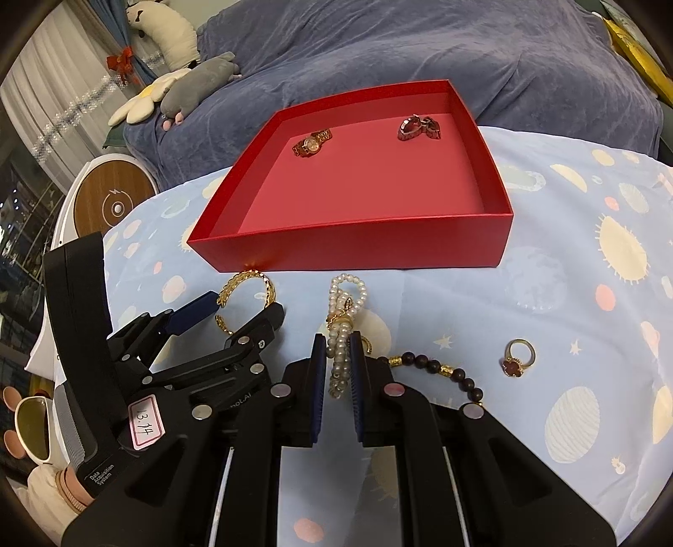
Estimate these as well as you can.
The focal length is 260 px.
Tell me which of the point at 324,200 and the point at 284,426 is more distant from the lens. The point at 324,200
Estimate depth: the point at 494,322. 13.6 centimeters
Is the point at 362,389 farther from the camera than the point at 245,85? No
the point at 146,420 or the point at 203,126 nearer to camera The point at 146,420
